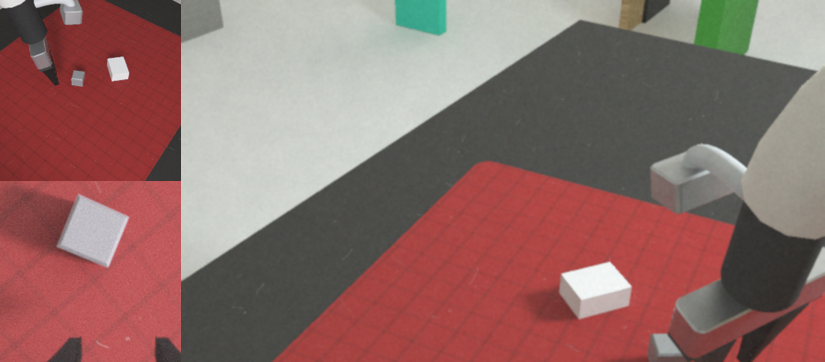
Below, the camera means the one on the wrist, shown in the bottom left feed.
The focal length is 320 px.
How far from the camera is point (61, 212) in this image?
0.152 m

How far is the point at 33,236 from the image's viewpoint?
0.151 m

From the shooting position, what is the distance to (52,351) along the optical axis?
0.510ft

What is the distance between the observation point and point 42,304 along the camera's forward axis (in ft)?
0.504

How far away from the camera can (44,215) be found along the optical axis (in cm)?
15.1

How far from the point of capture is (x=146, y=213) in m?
0.155

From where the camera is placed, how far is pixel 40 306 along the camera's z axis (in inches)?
6.05

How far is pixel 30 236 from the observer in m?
0.151

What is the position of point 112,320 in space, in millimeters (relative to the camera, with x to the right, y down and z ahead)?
(11, 24, 157)

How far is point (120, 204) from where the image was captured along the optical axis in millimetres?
154

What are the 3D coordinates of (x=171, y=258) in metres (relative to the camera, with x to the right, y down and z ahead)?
(0.041, -0.007, 0.157)
